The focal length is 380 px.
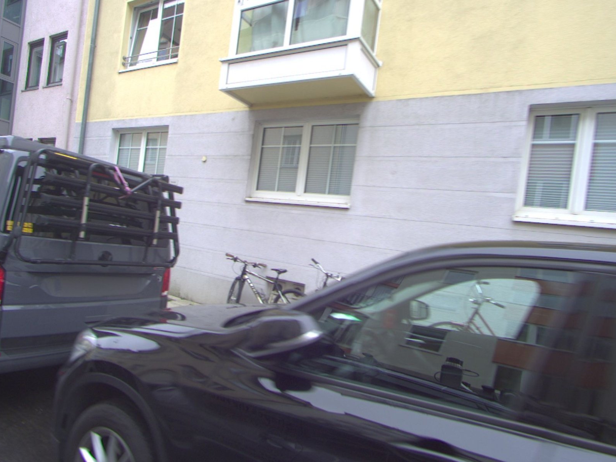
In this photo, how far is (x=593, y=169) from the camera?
14.0 ft

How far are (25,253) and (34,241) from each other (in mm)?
100

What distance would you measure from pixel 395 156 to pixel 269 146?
7.26 ft

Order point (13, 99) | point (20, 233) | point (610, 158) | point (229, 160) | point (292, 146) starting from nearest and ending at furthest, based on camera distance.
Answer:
point (20, 233) → point (610, 158) → point (292, 146) → point (229, 160) → point (13, 99)

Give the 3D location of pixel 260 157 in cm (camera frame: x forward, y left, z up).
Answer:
(644, 81, 119)

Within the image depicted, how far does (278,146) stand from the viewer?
248 inches

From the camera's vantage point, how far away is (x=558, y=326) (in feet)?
6.41

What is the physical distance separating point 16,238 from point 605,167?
5.55 meters

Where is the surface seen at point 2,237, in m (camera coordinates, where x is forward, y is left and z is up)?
(2.58, 2.15, -0.05)

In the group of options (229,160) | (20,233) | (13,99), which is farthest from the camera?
(13,99)

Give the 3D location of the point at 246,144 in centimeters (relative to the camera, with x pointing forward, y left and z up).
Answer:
(643, 105, 141)

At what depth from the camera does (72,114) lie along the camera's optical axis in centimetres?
917

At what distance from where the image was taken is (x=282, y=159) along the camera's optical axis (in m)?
6.26

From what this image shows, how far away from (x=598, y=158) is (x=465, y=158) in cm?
132

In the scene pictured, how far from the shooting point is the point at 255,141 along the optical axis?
21.0 ft

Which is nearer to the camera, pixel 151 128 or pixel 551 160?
pixel 551 160

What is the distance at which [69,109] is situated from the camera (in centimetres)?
917

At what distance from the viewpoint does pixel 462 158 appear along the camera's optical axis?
4.78 metres

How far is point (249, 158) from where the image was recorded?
6.37 metres

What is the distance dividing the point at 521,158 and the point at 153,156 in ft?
21.7

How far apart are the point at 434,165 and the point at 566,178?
1.41 metres

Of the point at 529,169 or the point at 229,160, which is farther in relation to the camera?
the point at 229,160
